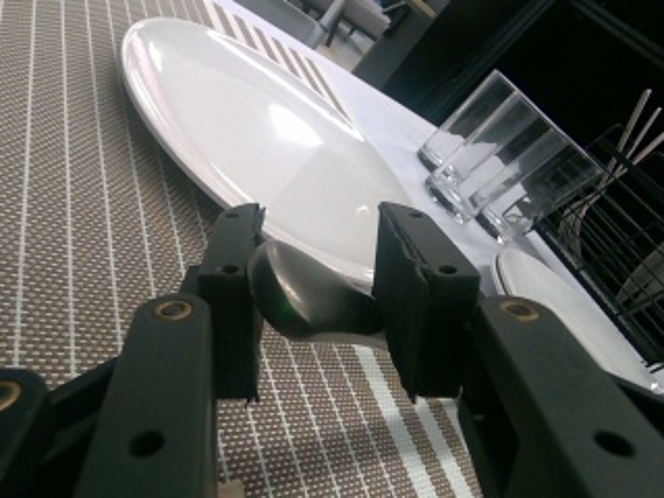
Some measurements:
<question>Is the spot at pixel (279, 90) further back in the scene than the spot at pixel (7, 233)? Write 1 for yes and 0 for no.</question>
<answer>1</answer>
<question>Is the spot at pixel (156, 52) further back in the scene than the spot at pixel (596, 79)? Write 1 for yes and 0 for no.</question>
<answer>0</answer>
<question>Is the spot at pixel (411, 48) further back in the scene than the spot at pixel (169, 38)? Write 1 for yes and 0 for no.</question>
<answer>1</answer>
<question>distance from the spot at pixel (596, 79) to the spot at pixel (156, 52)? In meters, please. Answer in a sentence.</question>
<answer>The spot at pixel (596, 79) and the spot at pixel (156, 52) sit about 1.598 metres from each other.</answer>
